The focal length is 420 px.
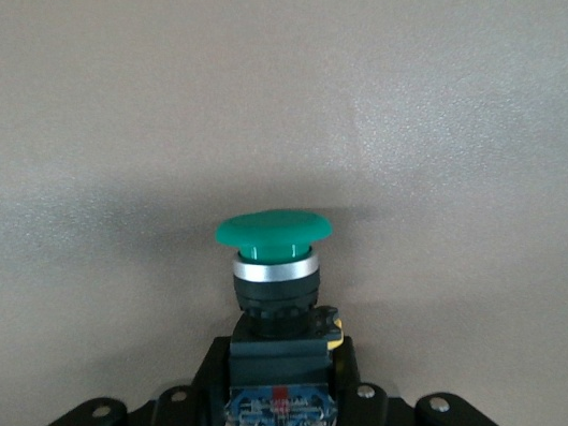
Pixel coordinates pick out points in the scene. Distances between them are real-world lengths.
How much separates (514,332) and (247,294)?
0.11 meters

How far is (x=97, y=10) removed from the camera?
0.522ft

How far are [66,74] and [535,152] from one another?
7.14 inches

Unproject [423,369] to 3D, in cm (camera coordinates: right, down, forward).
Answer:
(5.5, 6.2, 16.2)

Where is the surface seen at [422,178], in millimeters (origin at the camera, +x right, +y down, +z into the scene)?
(53, -13, 155)

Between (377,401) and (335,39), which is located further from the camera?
(335,39)

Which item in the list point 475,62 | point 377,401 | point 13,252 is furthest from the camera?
point 13,252

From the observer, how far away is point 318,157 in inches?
6.20

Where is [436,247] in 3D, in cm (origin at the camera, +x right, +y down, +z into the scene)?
(5.9, 1.3, 15.7)

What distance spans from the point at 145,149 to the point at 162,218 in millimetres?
27

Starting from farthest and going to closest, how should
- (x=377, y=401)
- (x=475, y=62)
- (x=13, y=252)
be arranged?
(x=13, y=252)
(x=475, y=62)
(x=377, y=401)

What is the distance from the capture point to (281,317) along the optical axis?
0.14 meters

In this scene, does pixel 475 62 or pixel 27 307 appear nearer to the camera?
pixel 475 62

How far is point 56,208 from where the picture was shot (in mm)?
168

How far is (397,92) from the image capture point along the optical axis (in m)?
0.15

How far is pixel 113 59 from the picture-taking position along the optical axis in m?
0.16

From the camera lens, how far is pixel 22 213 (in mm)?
169

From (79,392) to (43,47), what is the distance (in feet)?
0.45

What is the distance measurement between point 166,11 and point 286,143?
0.219ft

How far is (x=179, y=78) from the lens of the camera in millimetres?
159

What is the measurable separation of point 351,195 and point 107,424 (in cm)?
10.5

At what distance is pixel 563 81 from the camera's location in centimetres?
14.7
